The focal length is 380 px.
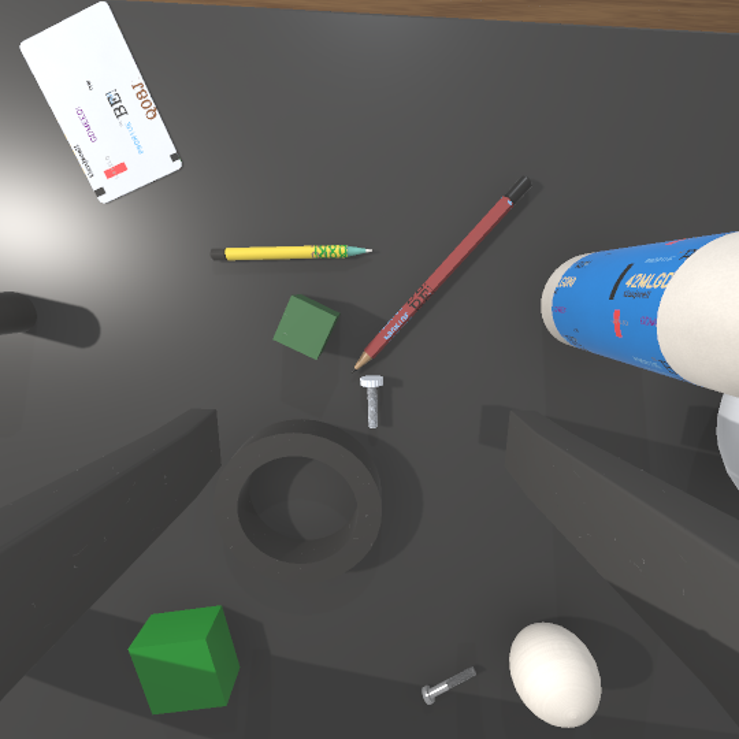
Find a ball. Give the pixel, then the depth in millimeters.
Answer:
(554,675), 238 millimeters

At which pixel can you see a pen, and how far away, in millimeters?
(285,252), 224 millimeters

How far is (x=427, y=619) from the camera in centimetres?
28.6

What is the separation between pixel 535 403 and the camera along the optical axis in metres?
0.249

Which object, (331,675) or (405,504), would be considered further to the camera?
(331,675)

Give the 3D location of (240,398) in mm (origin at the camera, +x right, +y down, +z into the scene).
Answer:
(-84, 19, 251)

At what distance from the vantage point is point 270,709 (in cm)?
30.7

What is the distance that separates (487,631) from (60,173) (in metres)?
0.415

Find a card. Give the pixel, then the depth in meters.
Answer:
[101,103], 0.214 meters

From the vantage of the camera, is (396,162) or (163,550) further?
(163,550)

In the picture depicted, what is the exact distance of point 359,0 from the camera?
3.236 ft

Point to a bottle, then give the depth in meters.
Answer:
[664,308], 0.135 meters

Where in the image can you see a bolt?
(372, 397)

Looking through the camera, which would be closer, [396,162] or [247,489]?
[396,162]

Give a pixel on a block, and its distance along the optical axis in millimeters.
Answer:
[305,326], 213 millimeters

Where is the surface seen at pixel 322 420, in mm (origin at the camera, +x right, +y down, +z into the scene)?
(-31, 34, 253)

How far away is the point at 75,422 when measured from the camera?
0.838 ft

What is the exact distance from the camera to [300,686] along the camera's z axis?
0.988 feet

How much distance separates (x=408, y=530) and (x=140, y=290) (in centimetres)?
23.5

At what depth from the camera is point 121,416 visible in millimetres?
254

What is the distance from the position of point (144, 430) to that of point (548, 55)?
32.6 centimetres

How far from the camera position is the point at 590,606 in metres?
0.282

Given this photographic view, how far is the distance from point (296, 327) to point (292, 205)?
73 mm
